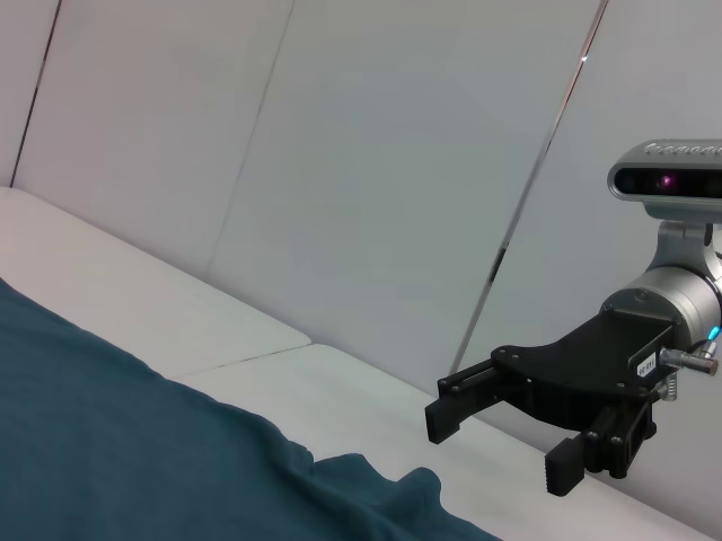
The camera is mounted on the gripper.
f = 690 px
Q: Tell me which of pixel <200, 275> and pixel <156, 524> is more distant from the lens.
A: pixel <200, 275>
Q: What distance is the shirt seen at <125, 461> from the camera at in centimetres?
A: 47.1
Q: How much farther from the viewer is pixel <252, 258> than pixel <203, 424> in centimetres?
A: 41.6
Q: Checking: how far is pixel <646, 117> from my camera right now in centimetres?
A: 76.0
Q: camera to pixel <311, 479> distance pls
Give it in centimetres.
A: 50.6
